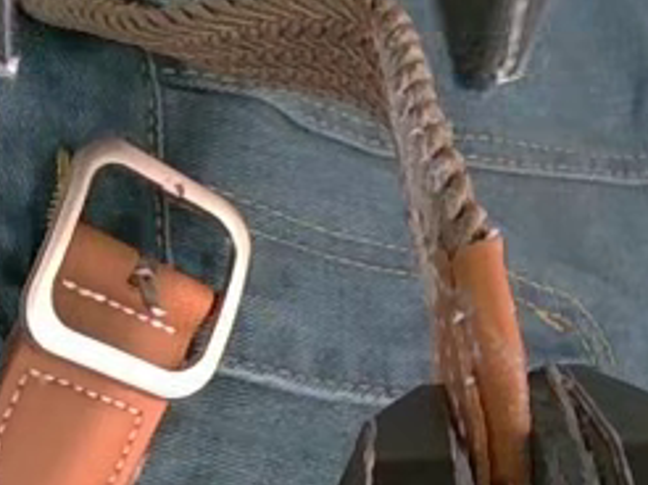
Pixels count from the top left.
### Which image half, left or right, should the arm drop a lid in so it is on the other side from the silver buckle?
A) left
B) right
B

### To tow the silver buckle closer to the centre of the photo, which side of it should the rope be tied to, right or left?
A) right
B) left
A

